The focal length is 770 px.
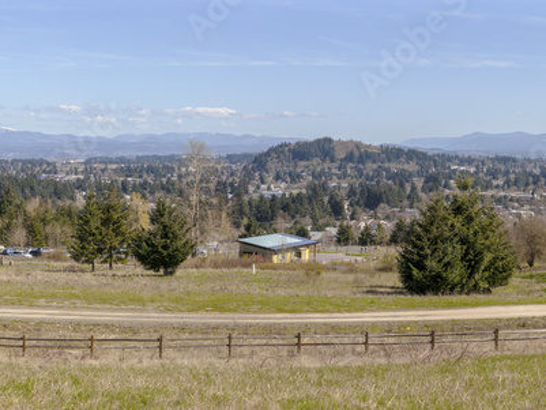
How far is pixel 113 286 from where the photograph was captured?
47411mm

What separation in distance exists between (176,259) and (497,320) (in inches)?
1141

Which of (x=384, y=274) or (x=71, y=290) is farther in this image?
(x=384, y=274)

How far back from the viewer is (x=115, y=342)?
27492 millimetres

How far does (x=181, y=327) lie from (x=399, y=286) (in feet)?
80.2

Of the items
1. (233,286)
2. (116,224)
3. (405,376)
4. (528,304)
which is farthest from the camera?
(116,224)

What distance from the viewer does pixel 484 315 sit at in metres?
36.1

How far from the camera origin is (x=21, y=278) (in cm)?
5064

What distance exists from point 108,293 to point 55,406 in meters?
29.6

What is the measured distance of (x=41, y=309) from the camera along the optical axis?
3445 cm

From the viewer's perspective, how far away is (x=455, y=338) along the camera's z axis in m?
29.5

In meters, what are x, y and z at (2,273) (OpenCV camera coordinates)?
(-20.23, 5.15, 55.33)

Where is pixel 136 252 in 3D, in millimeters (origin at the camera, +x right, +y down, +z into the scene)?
(-10574, 3728, 59193)

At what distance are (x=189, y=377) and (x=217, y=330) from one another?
12836mm

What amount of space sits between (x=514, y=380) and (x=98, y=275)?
44097 millimetres

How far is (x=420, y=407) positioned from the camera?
13710 millimetres

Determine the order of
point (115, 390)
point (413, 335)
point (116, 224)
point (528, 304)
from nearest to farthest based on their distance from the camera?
point (115, 390)
point (413, 335)
point (528, 304)
point (116, 224)

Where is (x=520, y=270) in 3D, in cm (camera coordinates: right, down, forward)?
(2112, 572, 7261)

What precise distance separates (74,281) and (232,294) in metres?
13.0

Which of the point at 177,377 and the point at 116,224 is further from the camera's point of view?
the point at 116,224

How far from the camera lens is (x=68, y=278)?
52563mm

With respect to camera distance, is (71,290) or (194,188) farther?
(194,188)

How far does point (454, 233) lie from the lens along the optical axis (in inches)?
1879
